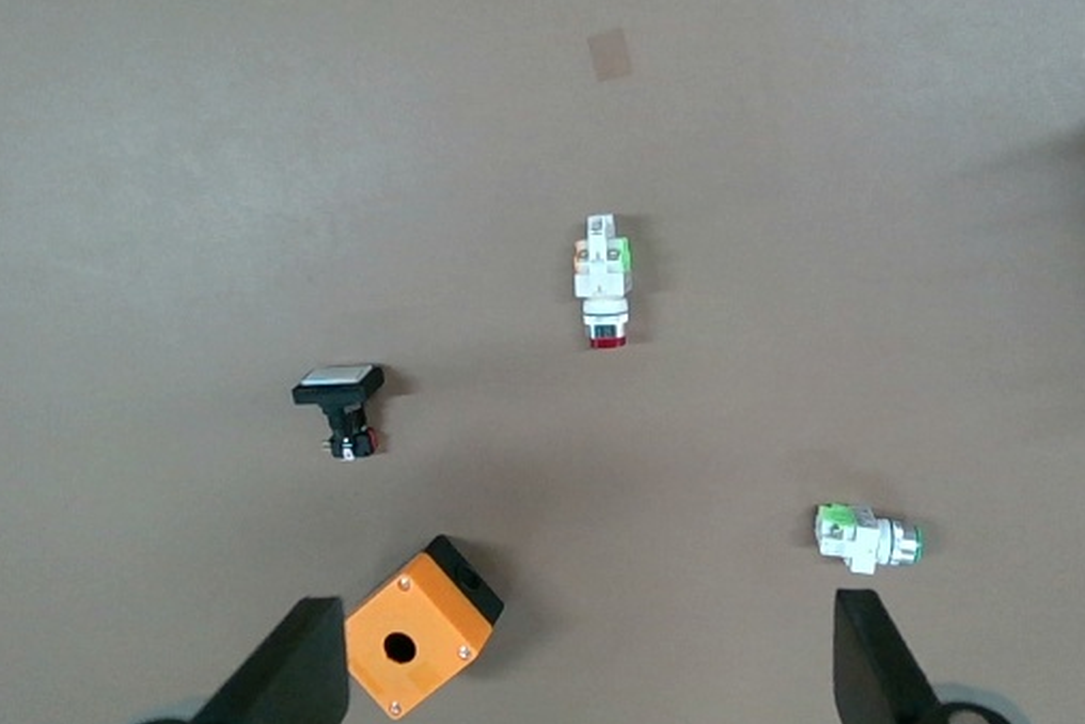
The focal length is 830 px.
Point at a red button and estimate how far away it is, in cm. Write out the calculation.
Location: (601, 285)
Opposite edges: (602, 214), (602, 347)
Size in pixels = 347 - 214 = 133 px
Physical size ≈ 8.2 cm
Depth = focal length · physical size / size in pixels = 830 · 8.2 / 133 = 51.2 cm
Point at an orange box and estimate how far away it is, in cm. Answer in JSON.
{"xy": [417, 628], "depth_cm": 51.9}
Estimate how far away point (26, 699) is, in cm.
63.6
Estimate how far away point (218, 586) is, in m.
0.605
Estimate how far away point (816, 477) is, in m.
0.545
